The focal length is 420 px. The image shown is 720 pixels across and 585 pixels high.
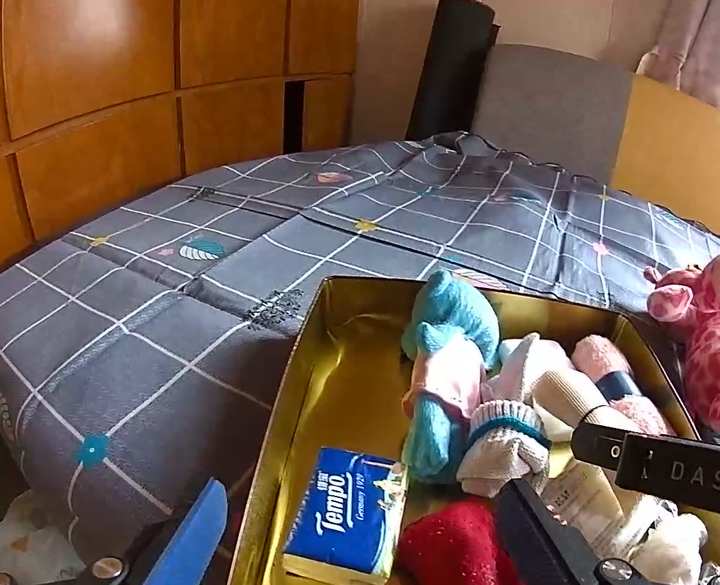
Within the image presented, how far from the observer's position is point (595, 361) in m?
0.293

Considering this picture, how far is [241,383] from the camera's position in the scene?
0.304m

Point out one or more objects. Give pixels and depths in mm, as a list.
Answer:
- checked bed (172,328): 353 mm

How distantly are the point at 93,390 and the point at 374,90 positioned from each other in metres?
1.360

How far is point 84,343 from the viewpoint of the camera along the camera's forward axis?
0.327 m

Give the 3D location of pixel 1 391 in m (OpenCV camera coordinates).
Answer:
(-0.341, 0.074, 0.283)

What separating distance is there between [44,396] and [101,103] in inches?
24.00

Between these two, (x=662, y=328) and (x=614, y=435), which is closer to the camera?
(x=614, y=435)

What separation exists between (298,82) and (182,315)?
3.218ft

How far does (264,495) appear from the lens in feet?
0.636

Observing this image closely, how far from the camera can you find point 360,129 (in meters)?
1.441

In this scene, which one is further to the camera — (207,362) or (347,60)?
(347,60)

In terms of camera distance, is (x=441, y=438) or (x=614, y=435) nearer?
(x=614, y=435)

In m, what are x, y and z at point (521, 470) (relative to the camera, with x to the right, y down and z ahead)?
(0.085, 0.090, 0.193)

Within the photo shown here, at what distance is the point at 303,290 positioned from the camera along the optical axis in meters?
0.418

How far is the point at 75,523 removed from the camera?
0.672 feet

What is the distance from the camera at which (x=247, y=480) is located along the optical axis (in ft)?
0.762

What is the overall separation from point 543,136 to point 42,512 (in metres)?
1.213
